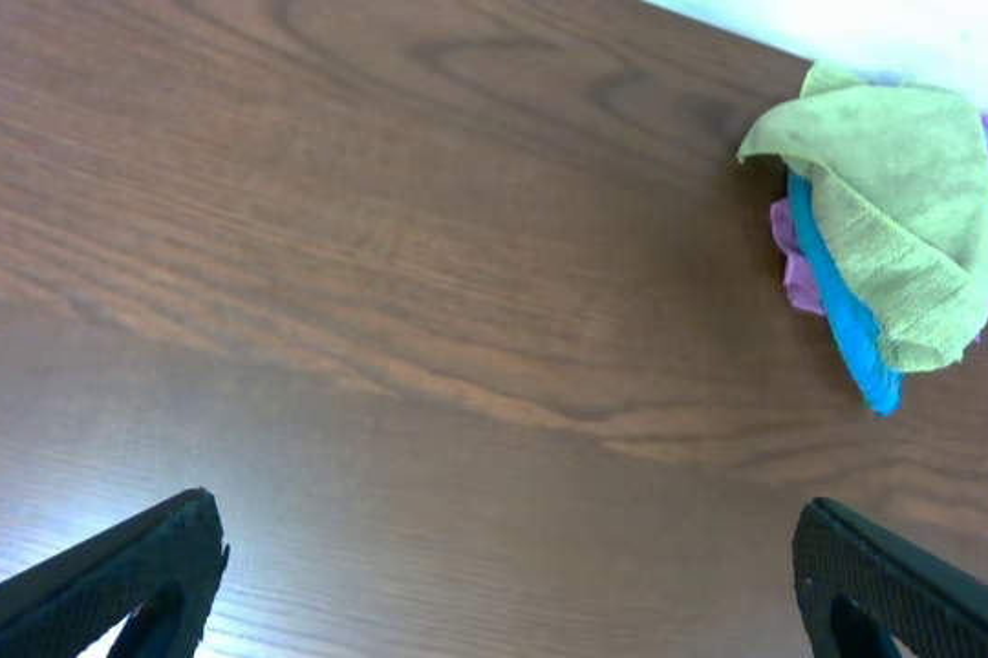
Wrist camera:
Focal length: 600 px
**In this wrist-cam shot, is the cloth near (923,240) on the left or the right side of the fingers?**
right

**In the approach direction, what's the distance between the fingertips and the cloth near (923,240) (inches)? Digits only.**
12.4

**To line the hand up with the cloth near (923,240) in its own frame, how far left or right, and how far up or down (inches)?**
right: 11.1 / down: 1.6

